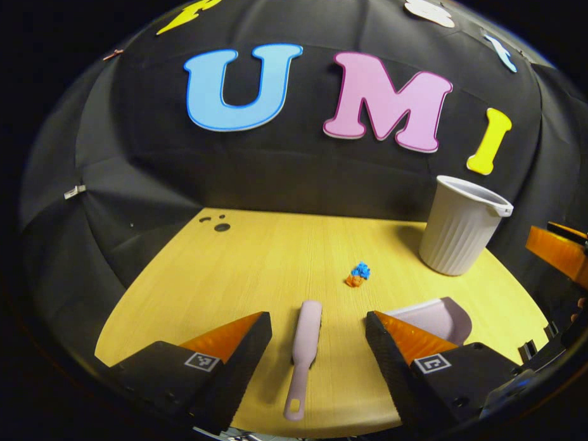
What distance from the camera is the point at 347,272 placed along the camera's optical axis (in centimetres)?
43.4

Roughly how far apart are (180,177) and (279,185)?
1.092 feet

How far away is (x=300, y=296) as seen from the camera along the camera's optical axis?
0.373 meters

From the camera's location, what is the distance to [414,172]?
500 millimetres

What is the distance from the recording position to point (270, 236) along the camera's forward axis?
0.568 meters

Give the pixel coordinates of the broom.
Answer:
(305, 350)

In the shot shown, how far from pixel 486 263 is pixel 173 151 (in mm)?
1060

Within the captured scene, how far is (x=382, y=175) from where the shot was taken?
0.524m

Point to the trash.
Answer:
(357, 279)

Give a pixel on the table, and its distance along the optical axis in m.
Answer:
(267,265), 0.460 m

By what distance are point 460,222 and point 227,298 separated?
20.50 inches

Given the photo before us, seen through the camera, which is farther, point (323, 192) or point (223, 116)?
point (323, 192)

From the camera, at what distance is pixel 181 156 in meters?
0.524

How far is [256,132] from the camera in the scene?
0.475 meters

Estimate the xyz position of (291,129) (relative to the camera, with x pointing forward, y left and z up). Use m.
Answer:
(0.466, 0.011, 0.263)

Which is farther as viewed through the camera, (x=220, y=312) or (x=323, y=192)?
(x=323, y=192)

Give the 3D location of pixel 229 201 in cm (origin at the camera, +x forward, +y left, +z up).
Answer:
(62.9, 21.1, 6.8)

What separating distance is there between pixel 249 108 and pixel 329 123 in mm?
210

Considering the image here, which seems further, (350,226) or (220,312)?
(350,226)

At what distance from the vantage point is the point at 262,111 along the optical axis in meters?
0.430
